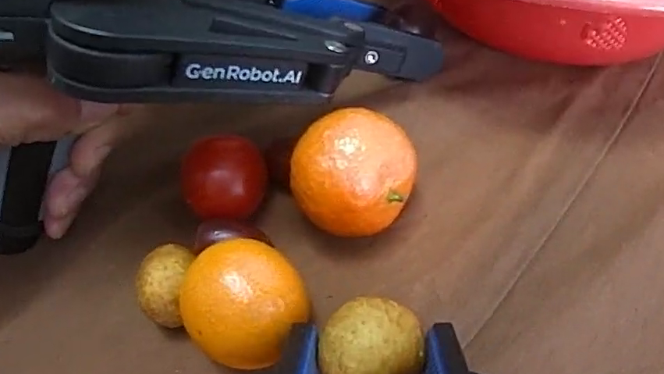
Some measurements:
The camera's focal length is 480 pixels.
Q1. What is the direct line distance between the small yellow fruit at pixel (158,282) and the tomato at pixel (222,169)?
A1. Roughly 4.2 centimetres

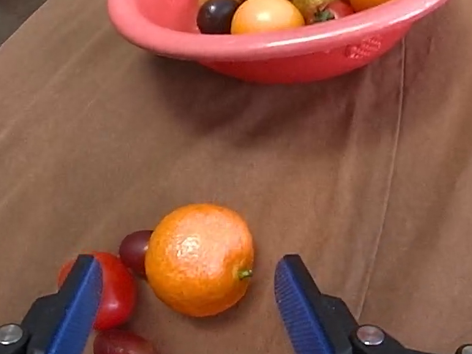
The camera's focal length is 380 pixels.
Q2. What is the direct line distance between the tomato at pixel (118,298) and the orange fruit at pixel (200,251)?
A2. Roughly 4.2 centimetres

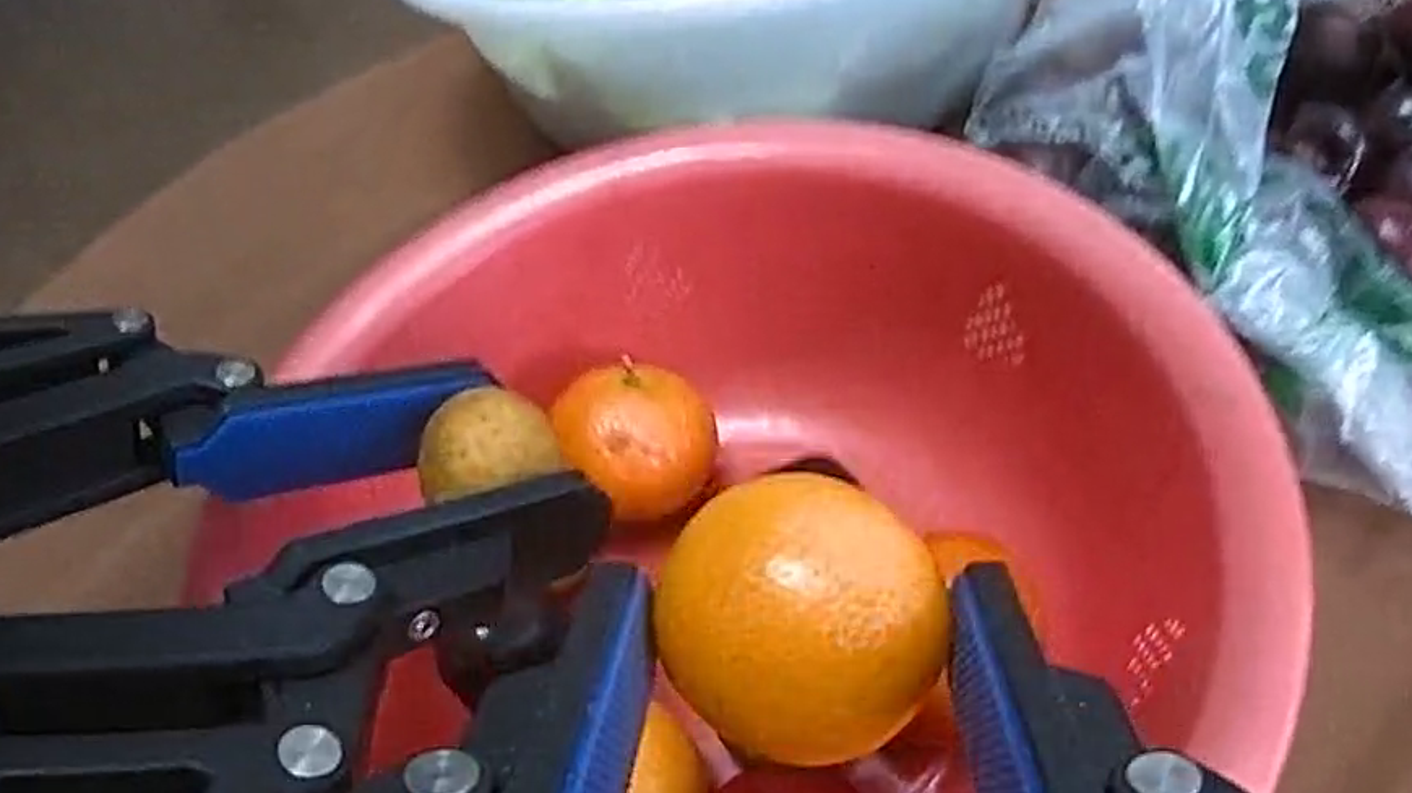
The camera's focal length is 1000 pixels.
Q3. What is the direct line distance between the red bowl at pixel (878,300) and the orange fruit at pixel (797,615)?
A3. Roughly 11.7 centimetres

